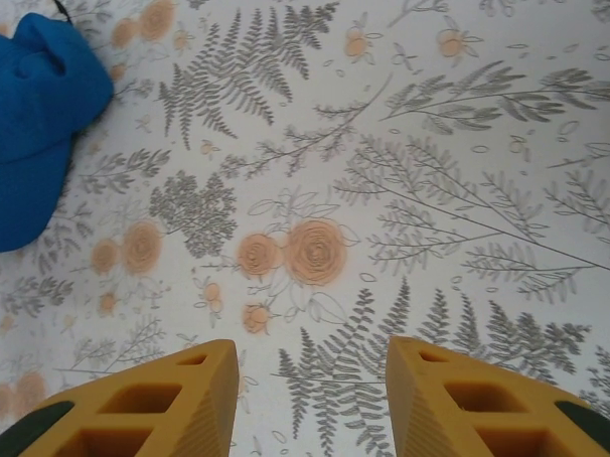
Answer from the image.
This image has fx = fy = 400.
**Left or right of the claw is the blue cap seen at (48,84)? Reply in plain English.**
Left, I think.

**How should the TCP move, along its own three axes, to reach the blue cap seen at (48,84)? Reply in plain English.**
The gripper should go 20.4 cm left, 2.8 cm up and 25.0 cm forward.

